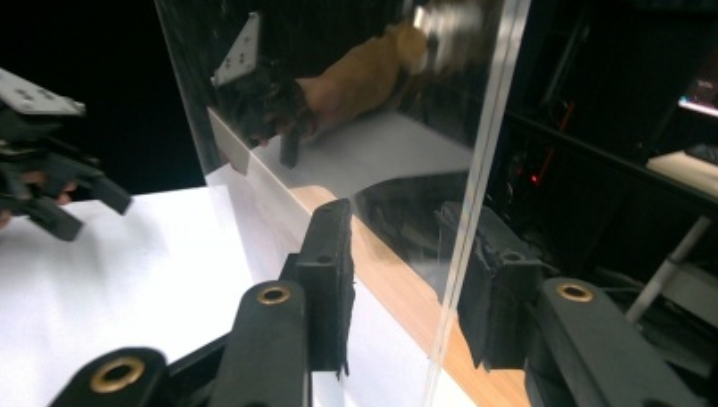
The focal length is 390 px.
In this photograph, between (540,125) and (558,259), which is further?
(558,259)

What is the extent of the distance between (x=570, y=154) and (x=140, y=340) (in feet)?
3.214

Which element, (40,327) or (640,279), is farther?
(640,279)

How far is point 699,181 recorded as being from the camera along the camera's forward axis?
2.915ft

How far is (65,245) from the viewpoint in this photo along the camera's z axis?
0.435 m

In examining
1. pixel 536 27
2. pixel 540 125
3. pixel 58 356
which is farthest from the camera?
pixel 536 27

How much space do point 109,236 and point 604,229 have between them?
65.45 inches

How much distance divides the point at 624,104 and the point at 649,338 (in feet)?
3.051

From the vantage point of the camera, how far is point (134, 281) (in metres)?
0.414

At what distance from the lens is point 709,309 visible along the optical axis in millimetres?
1260

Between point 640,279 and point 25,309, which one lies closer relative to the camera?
point 25,309

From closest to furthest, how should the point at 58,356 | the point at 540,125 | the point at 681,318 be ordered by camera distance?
the point at 58,356 → the point at 540,125 → the point at 681,318

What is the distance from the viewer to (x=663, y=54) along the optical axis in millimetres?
1318

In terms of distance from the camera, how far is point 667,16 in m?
1.322

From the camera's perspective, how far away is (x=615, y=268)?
1825 mm

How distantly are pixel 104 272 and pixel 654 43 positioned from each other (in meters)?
1.750

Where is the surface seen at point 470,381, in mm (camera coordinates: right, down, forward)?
(117, 186, 402)

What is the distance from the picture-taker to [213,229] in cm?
51.4

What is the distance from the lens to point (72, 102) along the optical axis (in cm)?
38.7

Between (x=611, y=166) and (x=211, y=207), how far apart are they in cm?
87.0

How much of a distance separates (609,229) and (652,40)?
72.0cm

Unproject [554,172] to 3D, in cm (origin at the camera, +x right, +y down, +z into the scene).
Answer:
(92.3, -14.8, 181.1)

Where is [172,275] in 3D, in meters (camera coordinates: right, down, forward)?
(-0.206, 0.080, 0.431)
